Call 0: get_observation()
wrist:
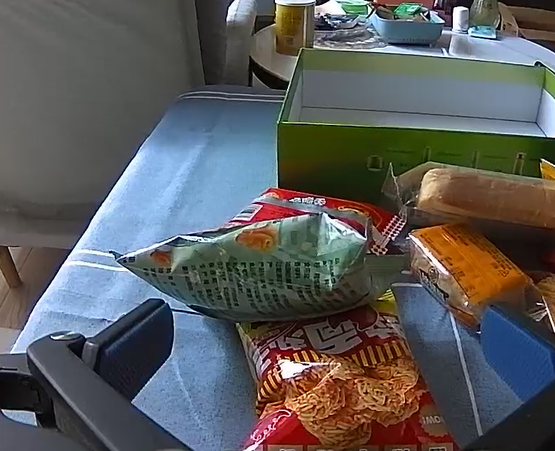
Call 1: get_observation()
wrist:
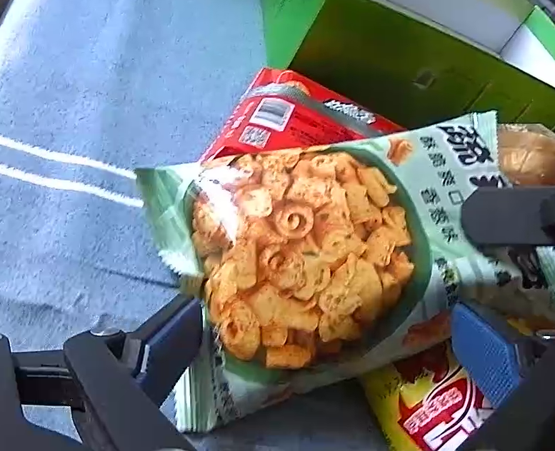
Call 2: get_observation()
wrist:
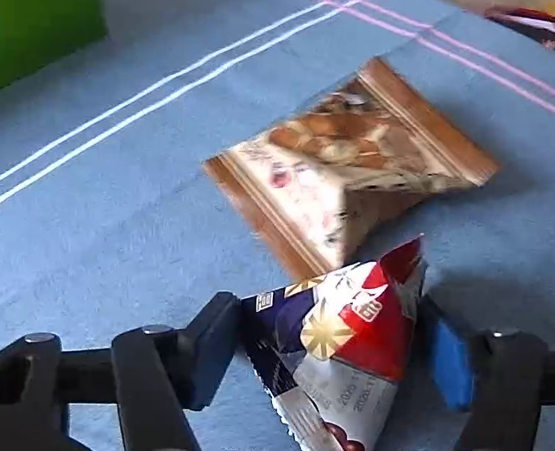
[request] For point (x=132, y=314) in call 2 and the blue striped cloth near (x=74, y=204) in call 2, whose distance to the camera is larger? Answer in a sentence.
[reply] My answer is the blue striped cloth near (x=74, y=204) in call 2.
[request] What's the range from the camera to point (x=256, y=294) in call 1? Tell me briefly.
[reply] Around 13.9 cm.
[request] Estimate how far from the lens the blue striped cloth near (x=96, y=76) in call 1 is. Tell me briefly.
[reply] Around 21.3 cm.
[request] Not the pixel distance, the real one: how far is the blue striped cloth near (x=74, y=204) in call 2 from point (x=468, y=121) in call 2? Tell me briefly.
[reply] roughly 17.2 cm
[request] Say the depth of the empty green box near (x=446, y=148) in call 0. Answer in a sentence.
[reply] Its depth is about 36.2 cm.
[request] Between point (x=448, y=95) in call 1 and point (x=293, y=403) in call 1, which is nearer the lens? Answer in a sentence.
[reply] Point (x=293, y=403) in call 1 is nearer the lens.
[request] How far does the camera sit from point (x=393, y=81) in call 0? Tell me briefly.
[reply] Around 53.5 cm.
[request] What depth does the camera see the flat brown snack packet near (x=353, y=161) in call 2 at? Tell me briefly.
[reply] Approximately 18.8 cm.
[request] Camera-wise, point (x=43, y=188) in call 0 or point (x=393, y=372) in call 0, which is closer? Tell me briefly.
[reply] Looks like point (x=393, y=372) in call 0.
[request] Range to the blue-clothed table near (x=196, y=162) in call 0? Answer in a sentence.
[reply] Its depth is about 46.3 cm.
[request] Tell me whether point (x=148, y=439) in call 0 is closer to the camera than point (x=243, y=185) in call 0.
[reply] Yes.
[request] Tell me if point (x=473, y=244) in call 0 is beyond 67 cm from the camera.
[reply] No.
